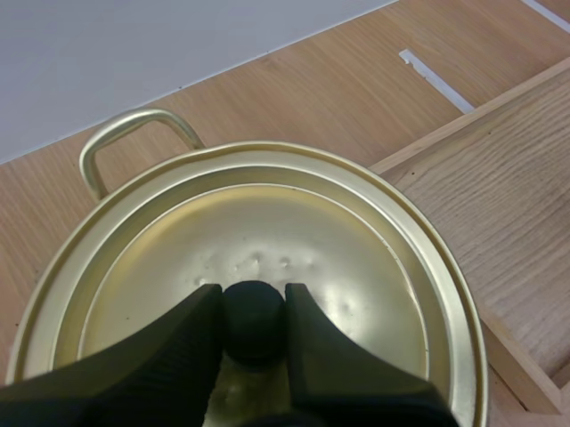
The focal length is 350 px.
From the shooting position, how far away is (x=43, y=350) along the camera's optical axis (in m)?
0.124

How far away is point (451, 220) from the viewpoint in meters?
0.226

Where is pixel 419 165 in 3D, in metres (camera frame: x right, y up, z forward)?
(0.090, 0.033, 0.243)

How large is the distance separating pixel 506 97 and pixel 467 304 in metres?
0.194

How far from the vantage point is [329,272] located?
0.140 metres

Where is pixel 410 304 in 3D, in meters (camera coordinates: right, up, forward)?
(0.047, -0.037, 0.138)

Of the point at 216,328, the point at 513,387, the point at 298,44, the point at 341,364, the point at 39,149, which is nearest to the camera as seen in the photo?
the point at 341,364

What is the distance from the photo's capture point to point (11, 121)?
8.72 inches

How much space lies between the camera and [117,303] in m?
0.136

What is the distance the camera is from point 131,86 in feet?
0.832

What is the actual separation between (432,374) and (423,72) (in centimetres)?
25.5

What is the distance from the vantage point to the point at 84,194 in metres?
0.230

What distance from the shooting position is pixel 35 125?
0.232 meters

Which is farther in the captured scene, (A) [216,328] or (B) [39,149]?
(B) [39,149]

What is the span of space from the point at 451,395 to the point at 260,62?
26.9 cm

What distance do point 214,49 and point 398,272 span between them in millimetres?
223

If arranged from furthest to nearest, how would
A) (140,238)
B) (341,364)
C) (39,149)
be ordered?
(39,149), (140,238), (341,364)

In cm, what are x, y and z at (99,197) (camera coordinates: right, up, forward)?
(-8.4, 0.7, 15.0)

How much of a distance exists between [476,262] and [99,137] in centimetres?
21.6

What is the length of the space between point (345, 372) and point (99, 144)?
0.134 m

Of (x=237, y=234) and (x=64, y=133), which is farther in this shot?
(x=64, y=133)

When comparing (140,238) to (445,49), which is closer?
(140,238)

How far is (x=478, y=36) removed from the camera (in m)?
0.321
